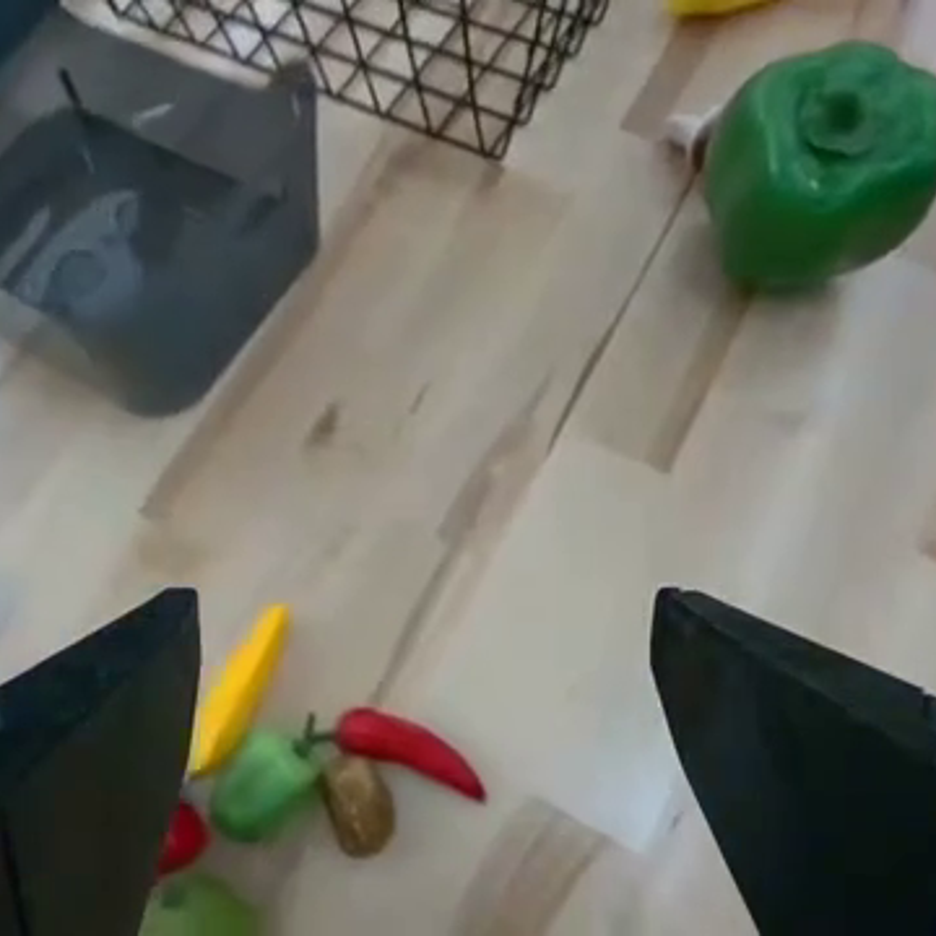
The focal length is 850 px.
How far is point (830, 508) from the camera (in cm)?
30.8
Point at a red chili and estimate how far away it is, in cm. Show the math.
Location: (378, 737)
Opposite edges: (340, 722), (474, 772)
Span in pixels = √((474 - 340)² + (772 - 722)²) = 143 px
True span ≈ 4.7 cm
Depth = focal length × true span / span in pixels = 850 × 4.7 / 143 = 27.9 cm
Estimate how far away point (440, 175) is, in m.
0.39
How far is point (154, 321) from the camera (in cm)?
29.5
